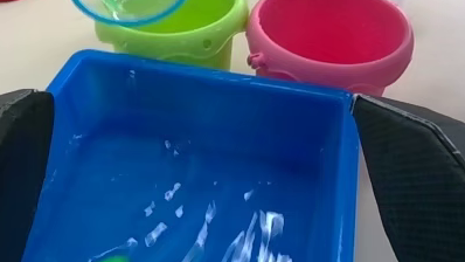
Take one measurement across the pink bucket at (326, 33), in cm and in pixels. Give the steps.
True size ≈ 9.9 cm
Edges: (249, 20), (413, 49)
Apparent size = √((413 - 249)² + (49 - 20)²) = 167 px
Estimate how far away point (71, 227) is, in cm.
26.4
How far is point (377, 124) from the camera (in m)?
0.087
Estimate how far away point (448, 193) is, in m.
0.065
